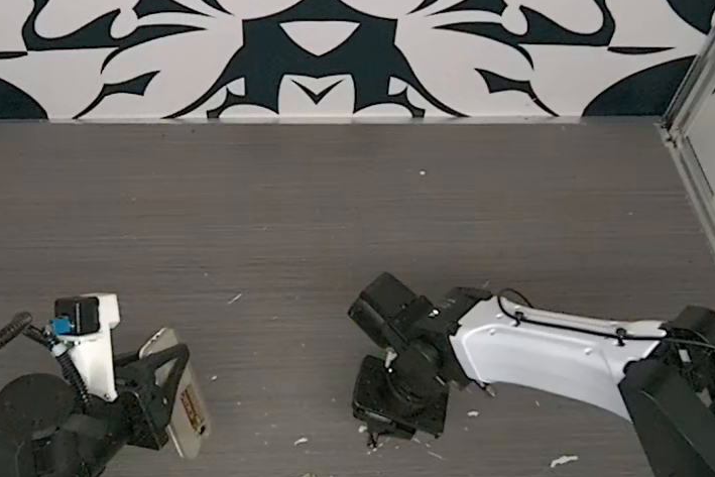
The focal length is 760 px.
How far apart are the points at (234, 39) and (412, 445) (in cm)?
62.8
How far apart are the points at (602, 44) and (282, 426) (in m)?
0.750
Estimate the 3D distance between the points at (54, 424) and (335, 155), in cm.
75.6
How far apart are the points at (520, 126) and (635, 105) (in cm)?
19.8
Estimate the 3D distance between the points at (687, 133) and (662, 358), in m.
0.863
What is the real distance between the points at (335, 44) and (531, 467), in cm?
65.0
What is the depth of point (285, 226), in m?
1.103
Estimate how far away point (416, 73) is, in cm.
120.8
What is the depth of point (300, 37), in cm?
115.8
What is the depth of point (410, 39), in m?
1.163
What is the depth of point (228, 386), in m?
0.950
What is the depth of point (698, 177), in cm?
122.7
